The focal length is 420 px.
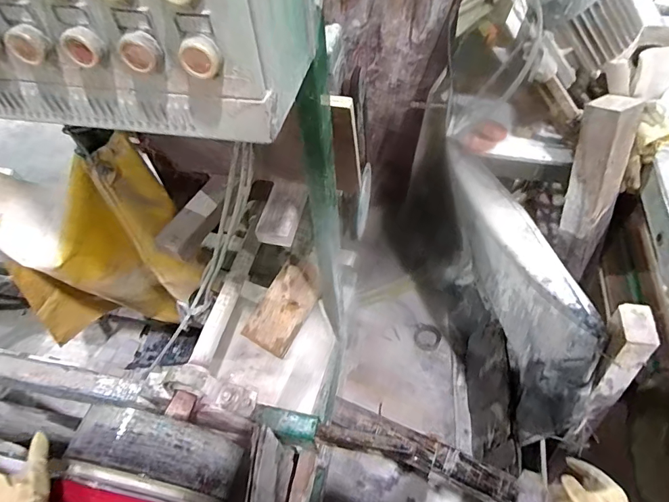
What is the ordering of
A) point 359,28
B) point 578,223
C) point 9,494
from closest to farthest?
point 9,494, point 578,223, point 359,28

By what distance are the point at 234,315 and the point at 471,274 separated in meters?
0.826

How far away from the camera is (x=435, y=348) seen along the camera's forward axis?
4.685 feet

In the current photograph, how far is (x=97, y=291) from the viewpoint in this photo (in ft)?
3.296

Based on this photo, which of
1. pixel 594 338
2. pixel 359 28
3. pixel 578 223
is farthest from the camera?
pixel 359 28

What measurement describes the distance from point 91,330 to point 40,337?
160 millimetres

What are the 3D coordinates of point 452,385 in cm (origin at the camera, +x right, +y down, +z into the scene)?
(38.7, 44.0, 136.5)

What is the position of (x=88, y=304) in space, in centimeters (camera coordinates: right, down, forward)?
(-70.5, 15.5, 125.2)

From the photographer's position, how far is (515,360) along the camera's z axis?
117.4 cm

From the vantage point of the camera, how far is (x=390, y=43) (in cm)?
120.0

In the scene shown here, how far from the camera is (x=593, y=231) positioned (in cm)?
97.2

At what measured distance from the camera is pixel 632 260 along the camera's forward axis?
1.068 meters

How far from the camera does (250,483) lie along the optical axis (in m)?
0.708

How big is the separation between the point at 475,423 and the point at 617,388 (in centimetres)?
57.3

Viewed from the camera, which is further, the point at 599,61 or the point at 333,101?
the point at 599,61

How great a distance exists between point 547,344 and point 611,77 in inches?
23.09

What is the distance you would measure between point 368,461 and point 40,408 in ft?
3.041

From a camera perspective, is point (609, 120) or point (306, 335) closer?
point (609, 120)

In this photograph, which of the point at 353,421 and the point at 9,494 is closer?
the point at 9,494

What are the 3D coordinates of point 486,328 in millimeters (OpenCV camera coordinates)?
(487, 248, 1325)

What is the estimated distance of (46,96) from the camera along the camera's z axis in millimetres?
414

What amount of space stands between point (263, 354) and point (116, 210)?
18.40 inches

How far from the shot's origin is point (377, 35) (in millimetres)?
1162
